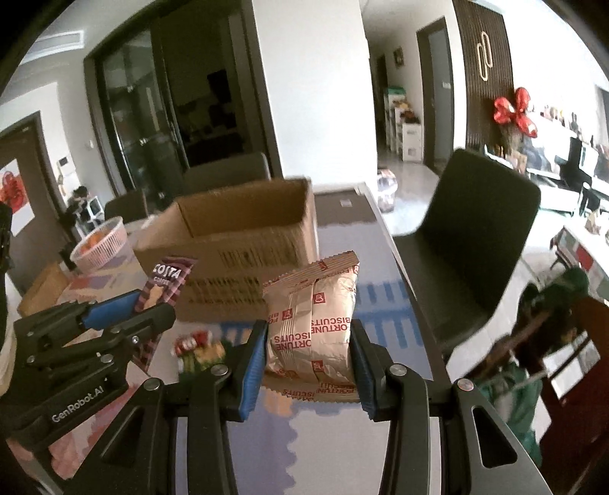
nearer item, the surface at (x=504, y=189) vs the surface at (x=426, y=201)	The surface at (x=504, y=189).
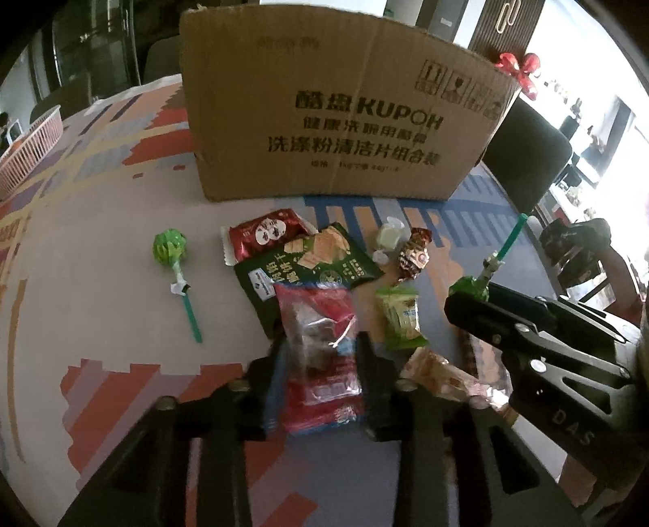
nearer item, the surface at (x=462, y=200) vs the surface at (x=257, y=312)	The surface at (x=257, y=312).
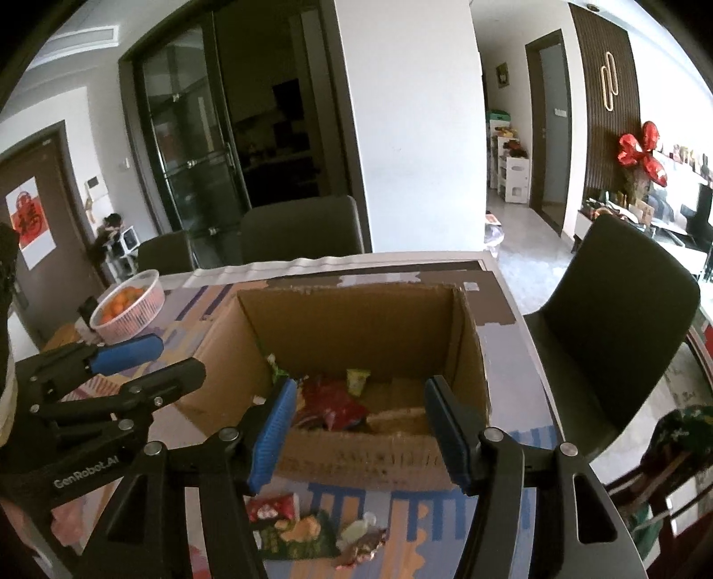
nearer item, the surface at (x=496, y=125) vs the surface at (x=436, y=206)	The surface at (x=436, y=206).
